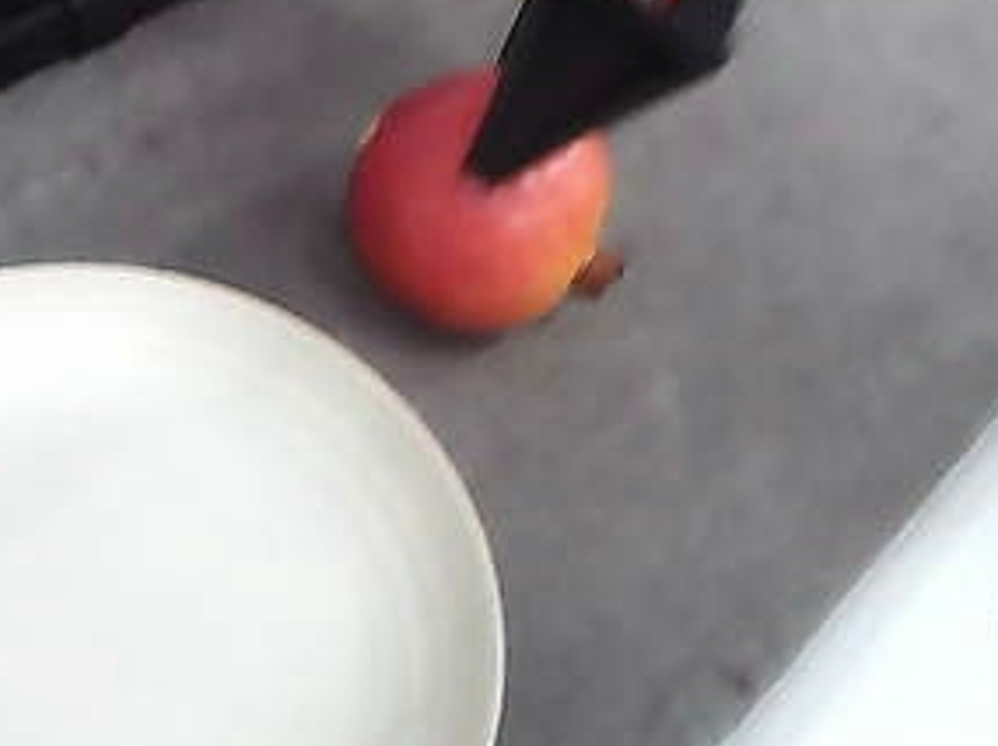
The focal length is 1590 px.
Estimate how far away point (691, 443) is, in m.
0.51
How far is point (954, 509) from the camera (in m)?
0.53
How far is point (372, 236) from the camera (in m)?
0.49
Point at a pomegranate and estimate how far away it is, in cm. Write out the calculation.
Position in the image: (481, 257)
Edges: (356, 243), (609, 159)
Size in the image = √((609 - 356)² + (243 - 159)²) = 267 px
True size ≈ 8.4 cm
Distance = focal length · true size / size in the image = 1590 · 8.4 / 267 = 50.0 cm
